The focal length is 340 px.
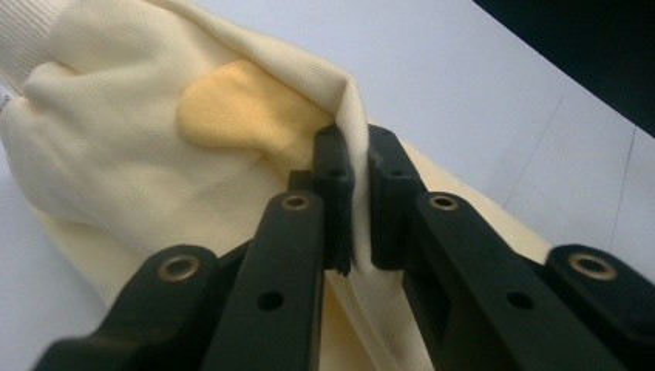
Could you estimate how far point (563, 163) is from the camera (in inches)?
12.59

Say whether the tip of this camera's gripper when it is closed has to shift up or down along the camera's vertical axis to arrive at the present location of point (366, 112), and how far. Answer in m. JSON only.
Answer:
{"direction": "up", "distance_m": 0.053}

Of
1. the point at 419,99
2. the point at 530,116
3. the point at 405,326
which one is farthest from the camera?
the point at 530,116

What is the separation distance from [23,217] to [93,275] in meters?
0.048

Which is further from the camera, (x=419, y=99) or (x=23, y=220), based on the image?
(x=419, y=99)

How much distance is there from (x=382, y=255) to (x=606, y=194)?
339 millimetres

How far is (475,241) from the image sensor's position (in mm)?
66

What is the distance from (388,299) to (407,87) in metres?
0.239

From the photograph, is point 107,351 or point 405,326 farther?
point 405,326

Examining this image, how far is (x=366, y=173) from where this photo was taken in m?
0.099

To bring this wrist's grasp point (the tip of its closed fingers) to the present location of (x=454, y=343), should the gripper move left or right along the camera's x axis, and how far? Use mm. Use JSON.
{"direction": "right", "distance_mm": 19}

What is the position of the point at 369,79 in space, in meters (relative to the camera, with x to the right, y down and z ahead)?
(0.036, -0.090, 0.284)

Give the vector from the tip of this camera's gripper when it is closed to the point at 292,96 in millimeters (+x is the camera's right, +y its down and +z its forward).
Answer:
(-17, -27, 12)

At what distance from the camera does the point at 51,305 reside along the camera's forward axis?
13.5cm

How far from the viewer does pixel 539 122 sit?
1.123ft

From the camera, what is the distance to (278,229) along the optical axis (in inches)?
2.78

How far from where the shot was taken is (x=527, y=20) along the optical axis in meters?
0.437

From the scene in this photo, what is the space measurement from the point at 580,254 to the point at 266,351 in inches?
2.40

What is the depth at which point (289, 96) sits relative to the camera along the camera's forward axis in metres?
0.120

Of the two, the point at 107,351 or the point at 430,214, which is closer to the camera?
the point at 107,351

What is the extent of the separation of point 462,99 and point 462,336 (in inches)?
11.74

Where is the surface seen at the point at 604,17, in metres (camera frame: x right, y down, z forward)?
(0.337, -0.204, 0.405)

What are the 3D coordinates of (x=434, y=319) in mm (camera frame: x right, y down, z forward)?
(24, 30, 74)

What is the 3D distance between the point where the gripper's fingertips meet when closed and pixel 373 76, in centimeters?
20.4

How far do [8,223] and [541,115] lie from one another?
42.9 cm

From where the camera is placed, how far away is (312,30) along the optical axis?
0.292m

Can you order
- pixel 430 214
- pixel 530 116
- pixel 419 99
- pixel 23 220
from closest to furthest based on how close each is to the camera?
pixel 430 214 < pixel 23 220 < pixel 419 99 < pixel 530 116
